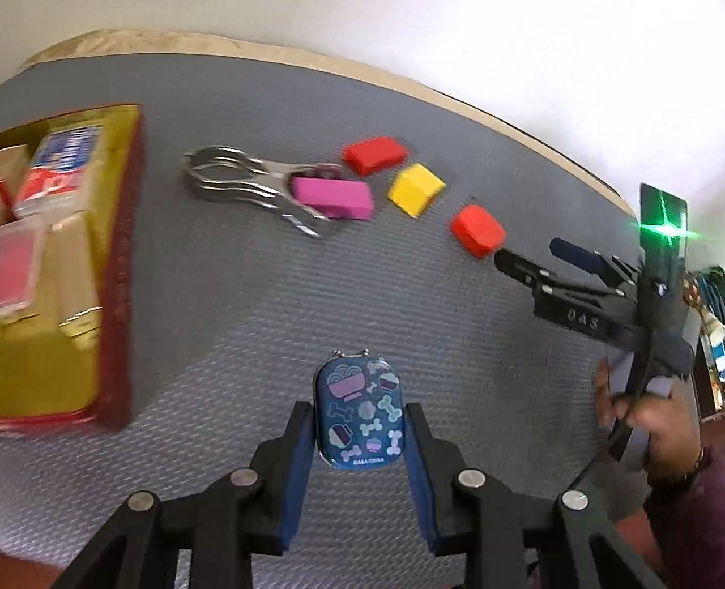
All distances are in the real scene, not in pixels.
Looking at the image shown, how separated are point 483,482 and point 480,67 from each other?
55.0cm

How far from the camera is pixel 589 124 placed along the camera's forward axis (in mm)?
476

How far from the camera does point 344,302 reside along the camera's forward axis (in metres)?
0.23

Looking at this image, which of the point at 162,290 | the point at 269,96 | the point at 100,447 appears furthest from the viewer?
the point at 269,96

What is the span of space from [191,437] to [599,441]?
332 mm

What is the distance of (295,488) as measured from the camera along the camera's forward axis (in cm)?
7.6

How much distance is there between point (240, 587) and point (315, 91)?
0.42 metres

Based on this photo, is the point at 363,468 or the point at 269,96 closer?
the point at 363,468

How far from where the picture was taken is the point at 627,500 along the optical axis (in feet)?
0.75

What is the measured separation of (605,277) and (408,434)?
0.27 meters

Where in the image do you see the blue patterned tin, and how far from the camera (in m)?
(360, 419), 0.104 m

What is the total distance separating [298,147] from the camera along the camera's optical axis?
0.949 feet

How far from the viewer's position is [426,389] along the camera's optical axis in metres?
0.21

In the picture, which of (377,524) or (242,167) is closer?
(377,524)

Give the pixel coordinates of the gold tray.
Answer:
(118, 245)

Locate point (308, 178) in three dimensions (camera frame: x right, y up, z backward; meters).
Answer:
(-0.040, 0.087, -0.249)

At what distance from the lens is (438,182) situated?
27.8 cm

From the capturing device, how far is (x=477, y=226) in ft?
0.95

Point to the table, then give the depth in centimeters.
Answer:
(248, 296), 20.6 centimeters

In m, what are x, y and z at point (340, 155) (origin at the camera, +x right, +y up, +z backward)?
(-0.020, 0.128, -0.302)
